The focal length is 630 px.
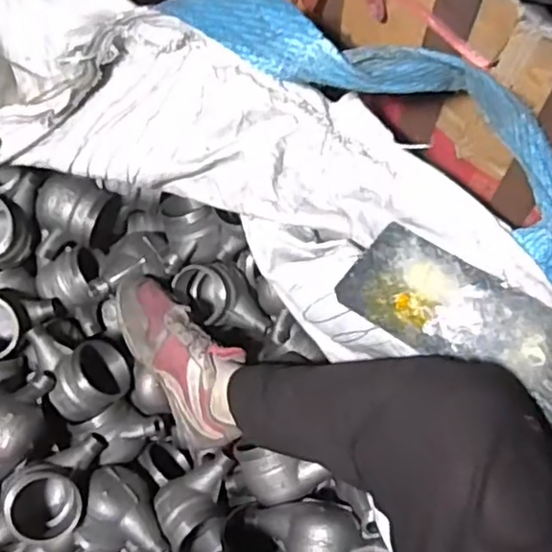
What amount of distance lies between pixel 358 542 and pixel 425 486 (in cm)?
23.2

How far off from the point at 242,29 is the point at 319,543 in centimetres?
48.5

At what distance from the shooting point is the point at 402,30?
2.016 feet

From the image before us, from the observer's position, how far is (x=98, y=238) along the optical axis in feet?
2.807

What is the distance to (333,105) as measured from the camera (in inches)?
23.49

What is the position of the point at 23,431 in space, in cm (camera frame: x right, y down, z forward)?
(-27.4, 17.0, 67.3)

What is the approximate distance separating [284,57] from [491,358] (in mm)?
295

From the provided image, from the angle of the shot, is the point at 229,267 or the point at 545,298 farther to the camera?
the point at 229,267

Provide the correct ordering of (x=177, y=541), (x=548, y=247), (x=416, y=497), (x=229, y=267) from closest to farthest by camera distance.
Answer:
(x=416, y=497) → (x=548, y=247) → (x=177, y=541) → (x=229, y=267)

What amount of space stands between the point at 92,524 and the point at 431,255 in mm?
469

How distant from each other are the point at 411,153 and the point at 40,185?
466 millimetres

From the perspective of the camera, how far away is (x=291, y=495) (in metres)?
0.681

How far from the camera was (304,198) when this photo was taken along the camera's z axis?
0.611 metres

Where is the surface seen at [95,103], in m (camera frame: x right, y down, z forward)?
(-0.181, -0.170, 0.654)

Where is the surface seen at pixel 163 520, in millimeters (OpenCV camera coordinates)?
(-131, 287, 713)

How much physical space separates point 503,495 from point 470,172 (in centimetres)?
34.8

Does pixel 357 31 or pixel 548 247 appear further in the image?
pixel 357 31

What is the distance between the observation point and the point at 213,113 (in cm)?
60.9

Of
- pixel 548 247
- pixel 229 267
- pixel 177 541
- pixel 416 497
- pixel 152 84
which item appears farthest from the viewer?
pixel 229 267

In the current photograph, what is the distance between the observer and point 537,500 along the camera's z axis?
414 mm

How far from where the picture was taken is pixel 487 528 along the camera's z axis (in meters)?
0.416

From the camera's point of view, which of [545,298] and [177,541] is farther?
[177,541]

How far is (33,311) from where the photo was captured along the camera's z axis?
773mm
